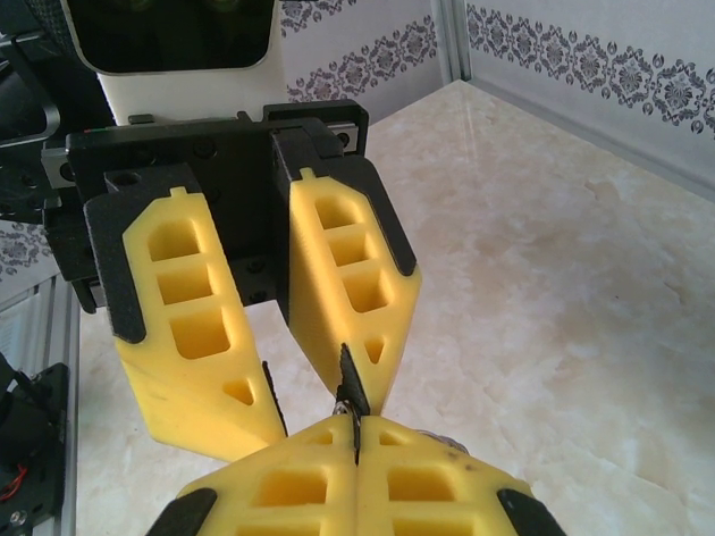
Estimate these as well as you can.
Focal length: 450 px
The image puts pixel [251, 124] at a depth of 13.1 cm.
Of pixel [608, 77] and pixel [226, 148], the one in front from the camera's view is pixel [226, 148].
Relative to the camera, pixel [263, 189] sits at a depth of 14.0 cm.
The image puts pixel [470, 136] at a depth of 64.8 cm.
The distance between the lens and pixel [156, 346] is 8.9 cm.
As the crow flies, pixel [251, 124] to pixel [608, 77] is 56.3 cm.
